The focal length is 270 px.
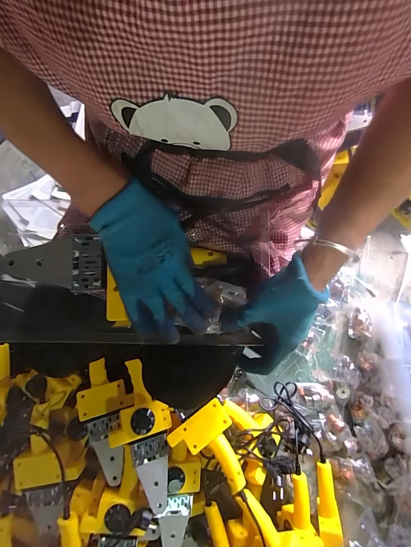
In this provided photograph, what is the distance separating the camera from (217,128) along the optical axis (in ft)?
0.685

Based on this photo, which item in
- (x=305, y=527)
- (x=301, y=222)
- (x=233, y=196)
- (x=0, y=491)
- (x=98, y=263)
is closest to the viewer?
(x=233, y=196)

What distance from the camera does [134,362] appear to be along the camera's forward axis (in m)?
0.607

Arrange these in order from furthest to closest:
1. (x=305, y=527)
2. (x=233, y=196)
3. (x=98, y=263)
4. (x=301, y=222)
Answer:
1. (x=305, y=527)
2. (x=301, y=222)
3. (x=98, y=263)
4. (x=233, y=196)

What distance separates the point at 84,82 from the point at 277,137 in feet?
0.487

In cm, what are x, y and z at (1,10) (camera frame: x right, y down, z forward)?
(-14.7, -19.0, 19.2)

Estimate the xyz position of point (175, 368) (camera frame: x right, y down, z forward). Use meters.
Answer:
(-0.045, 0.143, 0.401)

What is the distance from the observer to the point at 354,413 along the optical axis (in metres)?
0.669

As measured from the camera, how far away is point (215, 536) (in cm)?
55.2

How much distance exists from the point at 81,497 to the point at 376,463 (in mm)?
695

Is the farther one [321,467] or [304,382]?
[304,382]

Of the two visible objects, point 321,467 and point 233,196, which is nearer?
point 233,196

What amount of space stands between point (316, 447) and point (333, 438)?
0.047 m

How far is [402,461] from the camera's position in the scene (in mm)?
634

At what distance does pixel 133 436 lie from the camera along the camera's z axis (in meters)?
0.544

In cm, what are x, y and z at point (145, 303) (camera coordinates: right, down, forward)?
(-6.7, 3.3, 29.9)

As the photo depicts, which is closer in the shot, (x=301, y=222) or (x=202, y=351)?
(x=202, y=351)

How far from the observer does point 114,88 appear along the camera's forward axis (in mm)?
194

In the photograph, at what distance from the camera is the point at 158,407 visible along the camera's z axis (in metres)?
0.574

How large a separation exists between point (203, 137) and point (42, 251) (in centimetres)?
26.7

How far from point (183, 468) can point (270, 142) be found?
0.642 meters

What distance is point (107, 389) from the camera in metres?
0.604

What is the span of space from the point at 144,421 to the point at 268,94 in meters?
0.584
